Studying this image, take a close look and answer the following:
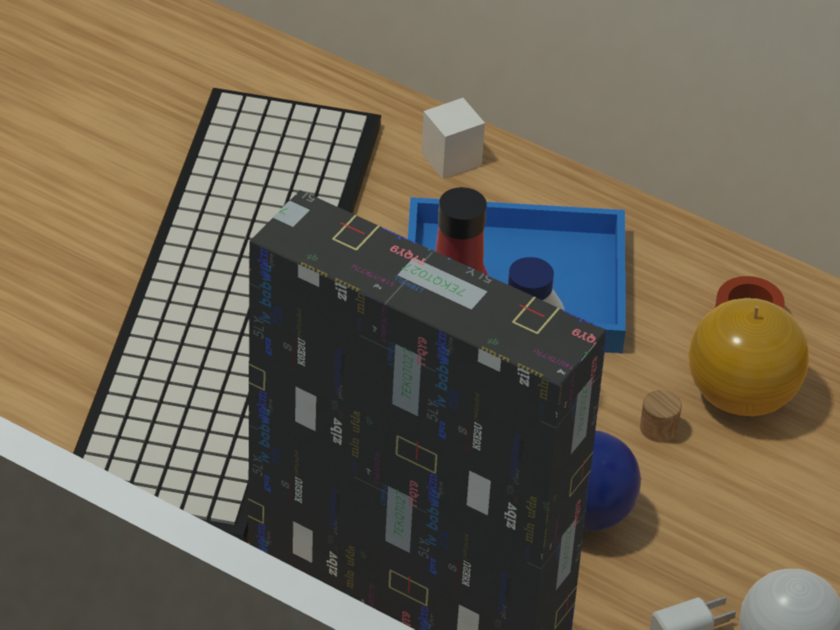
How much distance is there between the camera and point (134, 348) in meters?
2.154

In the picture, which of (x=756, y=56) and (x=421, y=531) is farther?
(x=756, y=56)

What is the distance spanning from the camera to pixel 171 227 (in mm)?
2241

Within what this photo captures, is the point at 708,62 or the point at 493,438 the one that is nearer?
the point at 493,438

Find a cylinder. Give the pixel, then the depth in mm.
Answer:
(660, 416), 2117 mm

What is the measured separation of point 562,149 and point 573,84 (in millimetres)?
76

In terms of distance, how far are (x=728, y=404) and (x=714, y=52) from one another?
1.611 feet

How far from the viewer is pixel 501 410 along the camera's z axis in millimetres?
1802

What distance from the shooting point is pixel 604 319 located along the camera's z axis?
7.259 ft

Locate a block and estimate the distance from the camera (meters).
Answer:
(453, 138), 2.291 meters

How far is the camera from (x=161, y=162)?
2.315 m

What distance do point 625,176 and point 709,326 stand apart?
56.4 cm

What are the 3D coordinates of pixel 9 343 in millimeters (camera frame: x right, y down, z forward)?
(-286, 20, 2176)

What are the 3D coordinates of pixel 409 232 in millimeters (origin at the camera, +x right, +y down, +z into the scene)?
(-7, -59, 2239)

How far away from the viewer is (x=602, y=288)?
2.235 meters

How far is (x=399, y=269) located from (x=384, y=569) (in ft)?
0.761

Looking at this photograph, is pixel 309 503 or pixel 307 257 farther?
pixel 309 503

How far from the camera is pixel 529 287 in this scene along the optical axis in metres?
2.069

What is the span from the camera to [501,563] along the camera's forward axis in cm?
189.0
